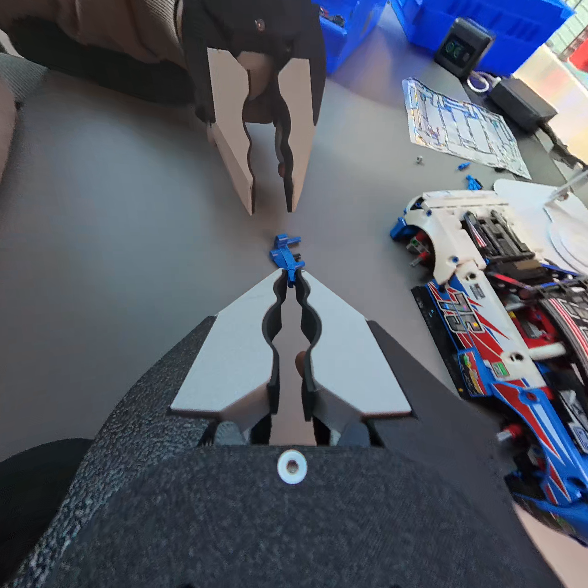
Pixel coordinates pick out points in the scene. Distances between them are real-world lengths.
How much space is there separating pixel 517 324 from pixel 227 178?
275mm

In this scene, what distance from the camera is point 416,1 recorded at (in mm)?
436

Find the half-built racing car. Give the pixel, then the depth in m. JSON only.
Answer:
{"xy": [496, 318], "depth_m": 0.180}

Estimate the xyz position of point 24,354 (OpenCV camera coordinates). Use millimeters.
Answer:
(-159, 36, 145)

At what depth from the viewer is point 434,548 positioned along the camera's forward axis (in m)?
0.040

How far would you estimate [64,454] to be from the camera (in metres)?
0.121

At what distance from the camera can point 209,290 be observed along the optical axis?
187 mm

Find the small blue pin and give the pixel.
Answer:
[291,277]

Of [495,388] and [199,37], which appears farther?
[495,388]

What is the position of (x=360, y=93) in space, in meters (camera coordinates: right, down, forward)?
(0.097, -0.292, 0.359)

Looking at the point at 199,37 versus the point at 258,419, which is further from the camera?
the point at 199,37

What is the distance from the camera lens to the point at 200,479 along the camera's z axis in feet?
0.156

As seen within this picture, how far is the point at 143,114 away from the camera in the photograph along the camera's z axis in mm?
246

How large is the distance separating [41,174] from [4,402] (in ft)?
0.558

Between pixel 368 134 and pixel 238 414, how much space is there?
367mm

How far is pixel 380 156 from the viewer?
30.7 cm

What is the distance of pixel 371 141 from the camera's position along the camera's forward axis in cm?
31.6

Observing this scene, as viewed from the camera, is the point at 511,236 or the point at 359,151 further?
the point at 359,151

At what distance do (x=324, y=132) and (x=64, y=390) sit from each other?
0.343 meters
